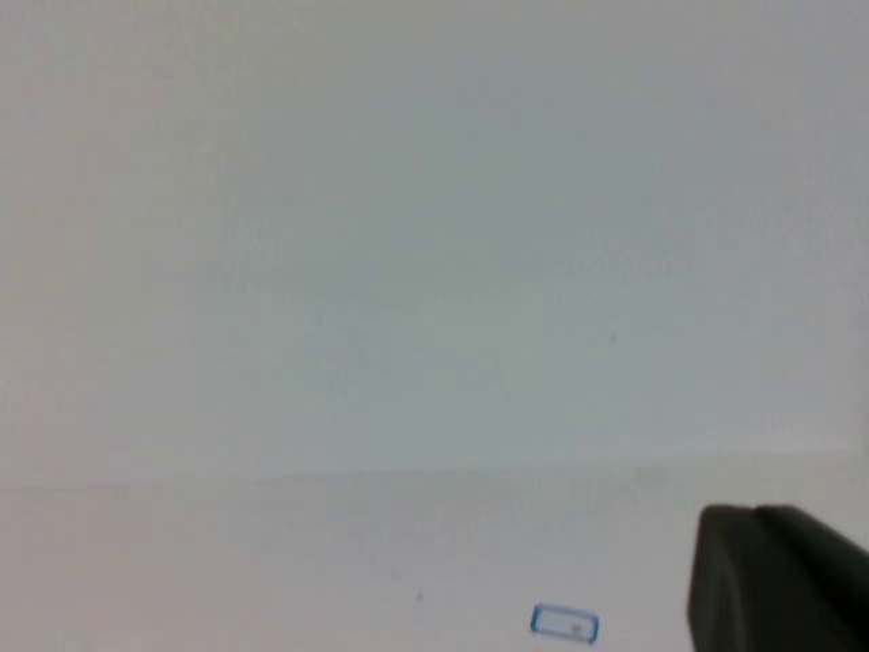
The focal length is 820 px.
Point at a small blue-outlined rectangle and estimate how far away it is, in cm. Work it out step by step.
Pixel: (565, 622)
Opposite edges: (533, 616), (598, 630)
Span in pixels = sqrt((598 - 533)^2 + (630 - 616)^2) = 66 px
True span ≈ 3.7 cm
Depth = focal length * true span / span in pixels = 820 * 3.7 / 66 = 46.0 cm
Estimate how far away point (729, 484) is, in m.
0.601
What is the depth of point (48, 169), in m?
0.513
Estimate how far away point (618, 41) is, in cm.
51.8
